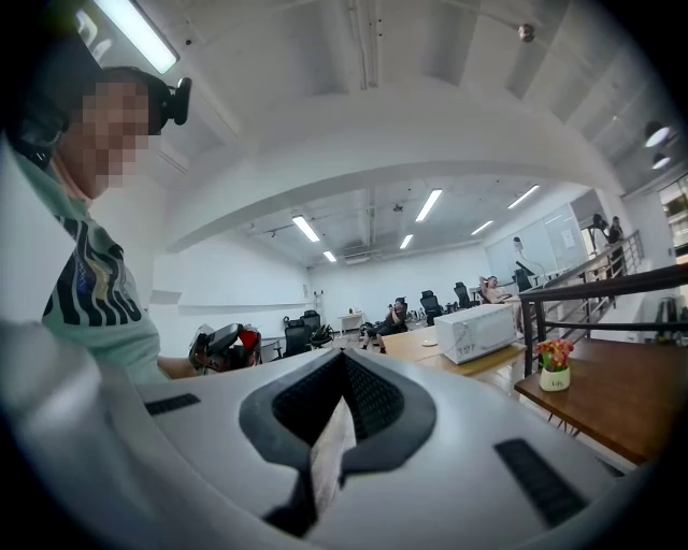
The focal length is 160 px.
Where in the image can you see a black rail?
[527, 332]

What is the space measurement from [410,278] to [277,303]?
15.646 ft

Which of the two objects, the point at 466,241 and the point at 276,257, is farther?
the point at 466,241

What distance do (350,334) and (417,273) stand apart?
137.71 inches

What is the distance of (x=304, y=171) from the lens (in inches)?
46.95

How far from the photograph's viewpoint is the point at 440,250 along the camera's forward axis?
235.23 inches

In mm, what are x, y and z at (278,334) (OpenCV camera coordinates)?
(-1842, 1792, 4203)

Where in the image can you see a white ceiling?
(364, 106)

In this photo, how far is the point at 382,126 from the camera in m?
1.168

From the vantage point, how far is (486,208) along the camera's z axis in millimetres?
4851

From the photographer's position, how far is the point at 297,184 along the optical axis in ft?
3.863

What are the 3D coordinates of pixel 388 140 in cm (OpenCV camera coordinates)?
(37.7, -112.1, 113.8)

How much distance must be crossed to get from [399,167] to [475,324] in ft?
4.011

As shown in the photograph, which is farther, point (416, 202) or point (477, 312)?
point (416, 202)

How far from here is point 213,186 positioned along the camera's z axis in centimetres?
135.8

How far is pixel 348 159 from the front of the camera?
3.785 ft

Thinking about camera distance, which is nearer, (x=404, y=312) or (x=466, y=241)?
(x=404, y=312)

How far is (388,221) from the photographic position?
521.9 centimetres

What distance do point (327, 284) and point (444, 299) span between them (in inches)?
185.39
